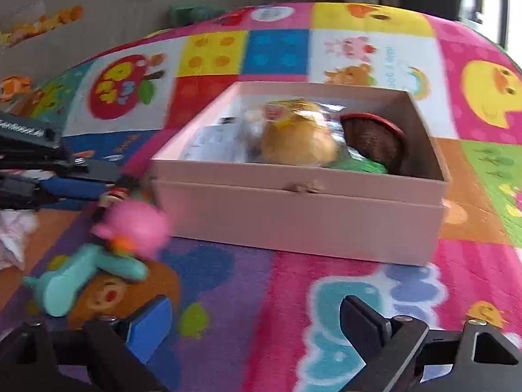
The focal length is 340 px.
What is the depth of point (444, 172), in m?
0.19
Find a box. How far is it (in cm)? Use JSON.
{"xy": [295, 203], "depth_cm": 21.4}
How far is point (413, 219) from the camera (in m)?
0.20
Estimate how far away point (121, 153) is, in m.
0.40
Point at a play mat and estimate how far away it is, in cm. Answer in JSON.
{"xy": [340, 276], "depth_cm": 21.8}
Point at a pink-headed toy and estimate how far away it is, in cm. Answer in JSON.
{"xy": [133, 226], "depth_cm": 22.4}
